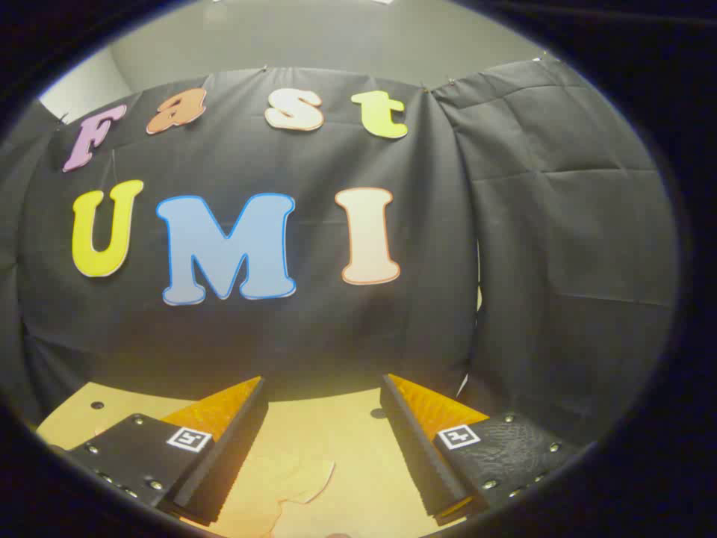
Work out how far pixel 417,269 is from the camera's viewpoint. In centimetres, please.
74.3 centimetres from the camera.
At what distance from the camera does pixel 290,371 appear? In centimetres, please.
Around 61.5 centimetres.
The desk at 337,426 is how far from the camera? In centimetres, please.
Its depth is about 48.2 centimetres.
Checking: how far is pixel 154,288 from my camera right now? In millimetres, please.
471 millimetres, roughly.
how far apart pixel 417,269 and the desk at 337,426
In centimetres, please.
My estimate is 56.3 centimetres.
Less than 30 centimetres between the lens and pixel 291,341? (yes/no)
No.
